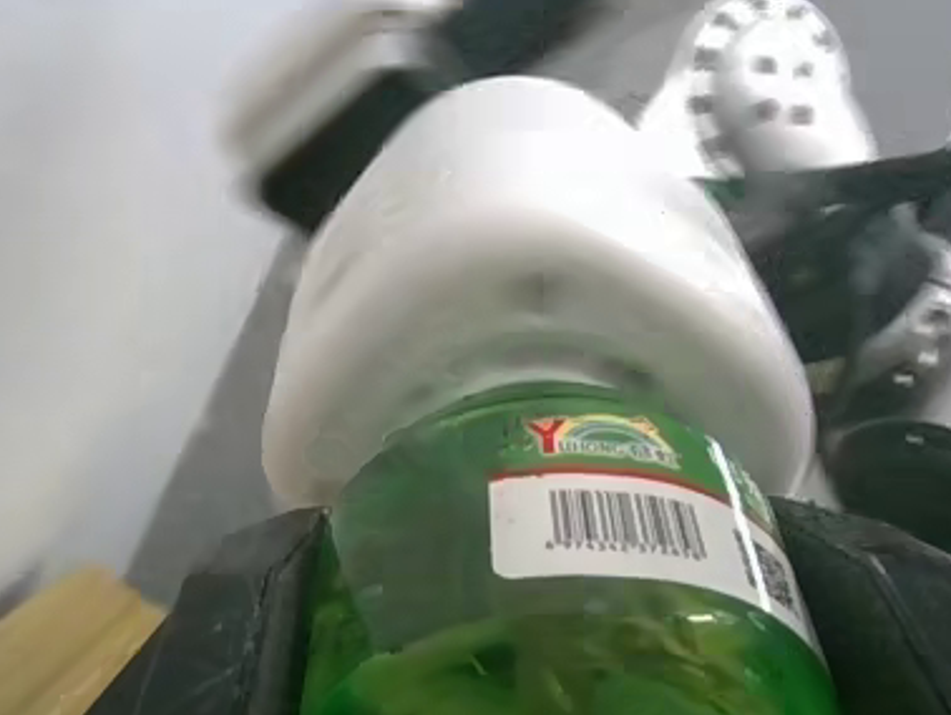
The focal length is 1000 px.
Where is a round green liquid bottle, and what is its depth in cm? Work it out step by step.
Location: (572, 706)
Edges: (311, 626), (829, 681)
Apparent size = sqrt((829 - 311)^2 + (681 - 626)^2) = 521 px
Actual size ≈ 3.9 cm
Distance from the camera = focal length * actual size / apparent size = 1000 * 3.9 / 521 = 7.5 cm
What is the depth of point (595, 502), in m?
0.073
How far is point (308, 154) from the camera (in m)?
0.163
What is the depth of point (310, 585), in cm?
8.2
